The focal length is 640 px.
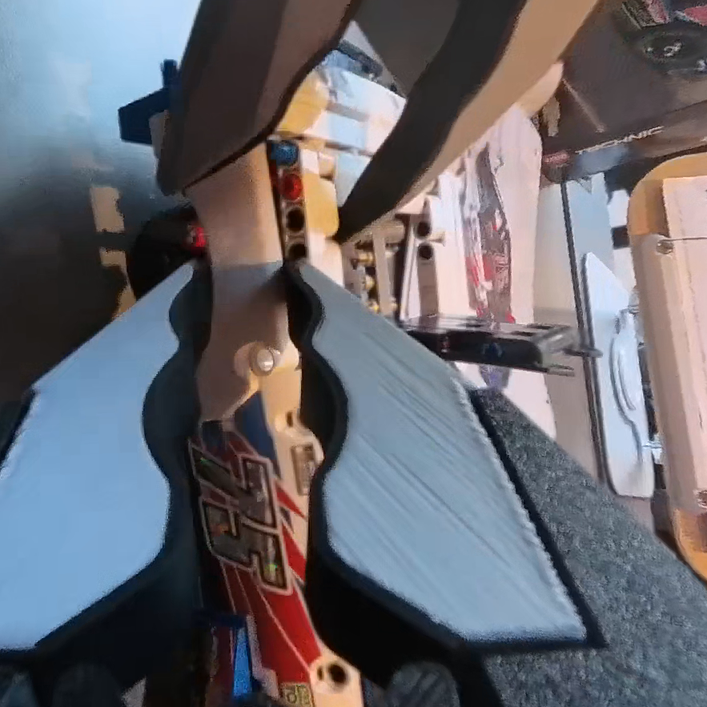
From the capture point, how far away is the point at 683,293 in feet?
1.788

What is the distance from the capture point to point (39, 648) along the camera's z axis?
59mm

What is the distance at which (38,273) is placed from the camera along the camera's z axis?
0.535 ft

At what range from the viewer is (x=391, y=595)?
0.070 meters

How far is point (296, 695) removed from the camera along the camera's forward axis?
0.530 ft

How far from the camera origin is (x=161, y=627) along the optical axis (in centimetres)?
7.0

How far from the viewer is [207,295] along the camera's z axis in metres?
0.131
